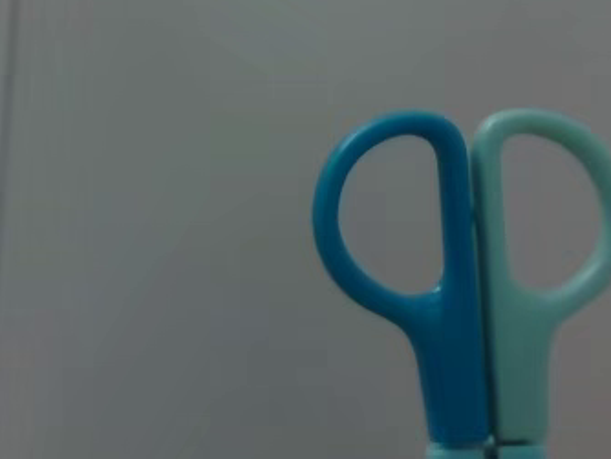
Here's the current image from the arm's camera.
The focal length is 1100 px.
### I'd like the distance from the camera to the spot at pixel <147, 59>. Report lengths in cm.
43.6

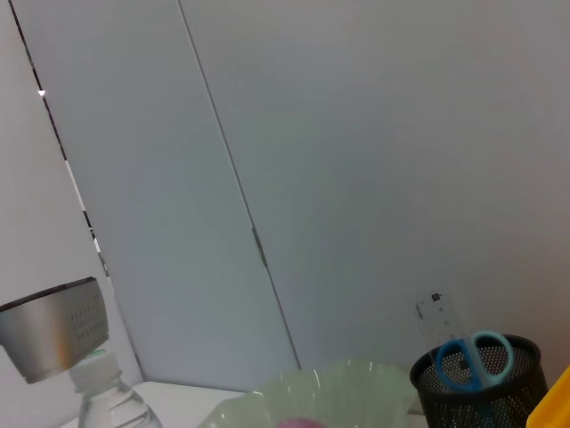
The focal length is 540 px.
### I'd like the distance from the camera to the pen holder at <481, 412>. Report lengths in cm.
31.7

